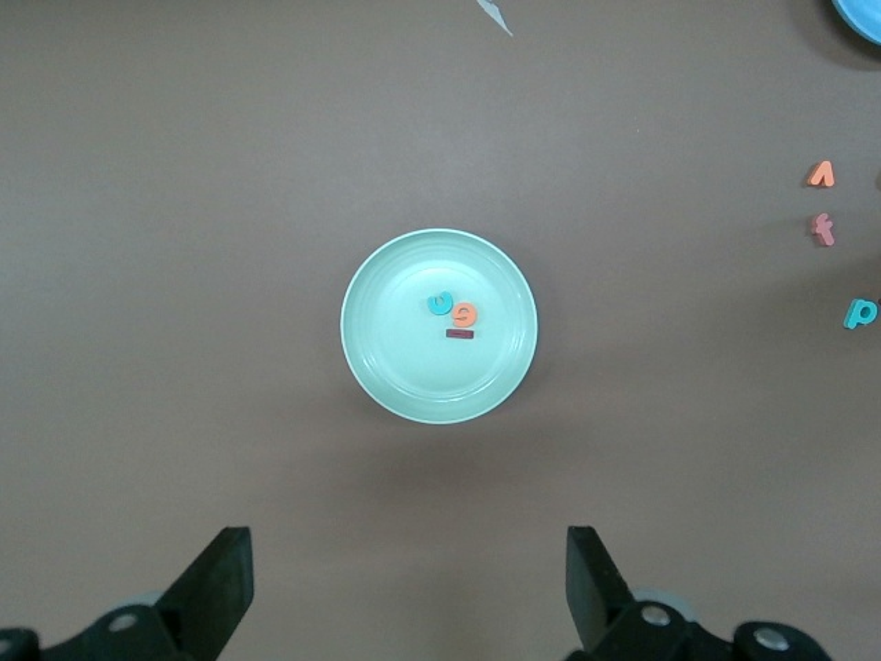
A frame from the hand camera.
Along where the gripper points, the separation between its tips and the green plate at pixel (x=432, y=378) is 15.5 inches.
